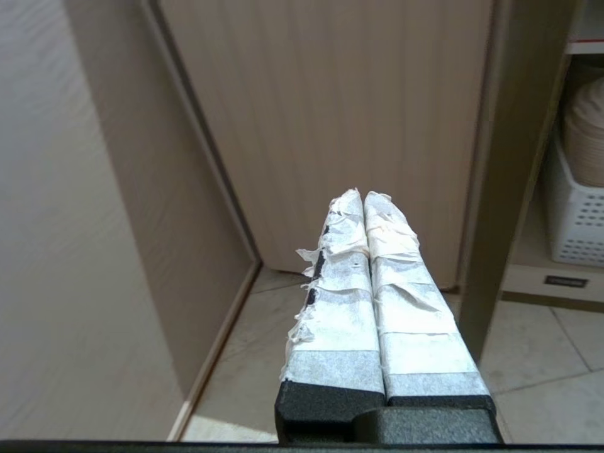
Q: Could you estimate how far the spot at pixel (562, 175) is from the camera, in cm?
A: approx. 70.0cm
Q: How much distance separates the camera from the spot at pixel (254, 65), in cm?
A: approx. 55.5cm
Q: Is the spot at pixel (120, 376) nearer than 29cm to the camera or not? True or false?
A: false
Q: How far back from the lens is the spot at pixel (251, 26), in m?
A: approx. 0.516m
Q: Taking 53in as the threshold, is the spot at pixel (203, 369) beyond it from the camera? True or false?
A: false
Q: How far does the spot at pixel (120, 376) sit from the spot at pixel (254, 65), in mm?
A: approx. 489mm
